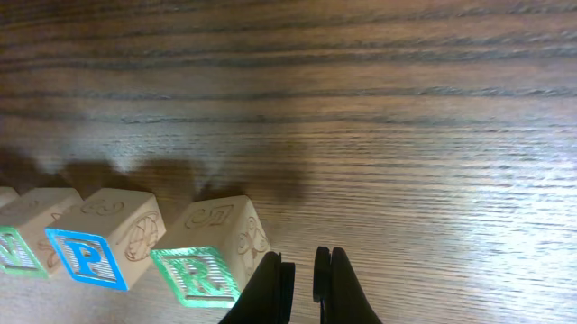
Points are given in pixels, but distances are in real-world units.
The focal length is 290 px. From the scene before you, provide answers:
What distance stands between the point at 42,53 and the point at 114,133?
0.040 metres

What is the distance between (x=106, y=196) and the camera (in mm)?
132

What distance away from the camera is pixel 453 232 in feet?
0.349

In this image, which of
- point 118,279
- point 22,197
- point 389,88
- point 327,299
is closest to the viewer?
point 327,299

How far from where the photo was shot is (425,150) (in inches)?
3.77

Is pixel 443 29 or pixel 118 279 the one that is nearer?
pixel 443 29

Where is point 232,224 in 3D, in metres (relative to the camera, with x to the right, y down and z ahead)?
(-0.020, 0.023, 0.108)

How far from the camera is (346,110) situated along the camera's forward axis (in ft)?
0.317

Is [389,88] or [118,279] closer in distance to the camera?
[389,88]

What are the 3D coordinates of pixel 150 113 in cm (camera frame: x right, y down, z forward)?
(-5.4, -1.9, 11.5)

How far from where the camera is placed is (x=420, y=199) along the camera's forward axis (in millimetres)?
103

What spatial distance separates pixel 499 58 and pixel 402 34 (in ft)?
0.088

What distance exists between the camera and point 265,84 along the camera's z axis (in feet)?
0.324

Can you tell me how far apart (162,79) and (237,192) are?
0.052m

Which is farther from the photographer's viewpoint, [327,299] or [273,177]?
[273,177]

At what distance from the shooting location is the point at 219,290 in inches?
4.14

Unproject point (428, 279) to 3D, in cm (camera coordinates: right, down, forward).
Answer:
(5.8, 4.8, 11.8)

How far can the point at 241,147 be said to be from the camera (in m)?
0.112

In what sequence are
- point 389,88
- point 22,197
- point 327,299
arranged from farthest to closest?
point 22,197
point 389,88
point 327,299

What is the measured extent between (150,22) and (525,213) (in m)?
0.142

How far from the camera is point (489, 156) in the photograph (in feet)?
0.300

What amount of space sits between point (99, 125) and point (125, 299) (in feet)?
0.392

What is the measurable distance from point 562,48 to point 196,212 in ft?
0.418
